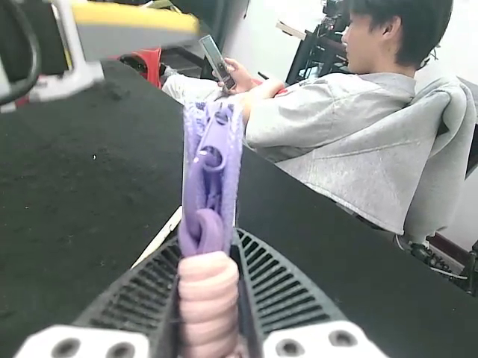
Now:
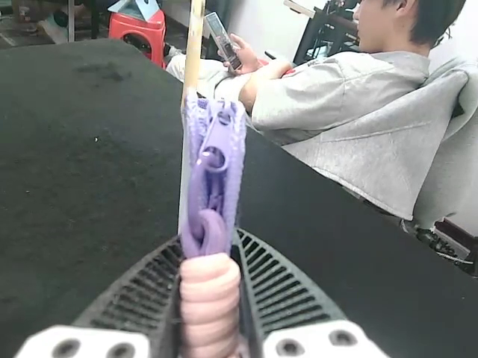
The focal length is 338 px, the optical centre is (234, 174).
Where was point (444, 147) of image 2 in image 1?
[431, 164]
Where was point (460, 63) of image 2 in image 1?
[443, 83]
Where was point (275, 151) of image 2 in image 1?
[269, 168]
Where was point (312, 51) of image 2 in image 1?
[304, 71]
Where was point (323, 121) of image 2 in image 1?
[314, 138]
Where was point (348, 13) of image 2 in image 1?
[337, 36]
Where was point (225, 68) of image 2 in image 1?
[220, 88]
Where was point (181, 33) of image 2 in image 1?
[176, 53]
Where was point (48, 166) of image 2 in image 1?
[47, 183]
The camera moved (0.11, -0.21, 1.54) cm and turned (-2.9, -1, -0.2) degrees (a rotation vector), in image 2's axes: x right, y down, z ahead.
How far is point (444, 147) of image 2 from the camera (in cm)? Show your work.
In image 1: (431, 164)
Lens distortion: small
Without the rotation = (431, 164) rotated by (2.9, 1, 0.2) degrees = (440, 147)
Parallax in x = 440 − 444 = -4 px, too small to triangulate
Depth ≈ 64.1 cm
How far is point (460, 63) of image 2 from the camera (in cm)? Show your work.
In image 1: (443, 83)
Lens distortion: small
Without the rotation = (443, 83) rotated by (2.9, 1, 0.2) degrees = (455, 64)
Parallax in x = 455 − 460 = -5 px, too small to triangulate
Depth ≈ 60.2 cm
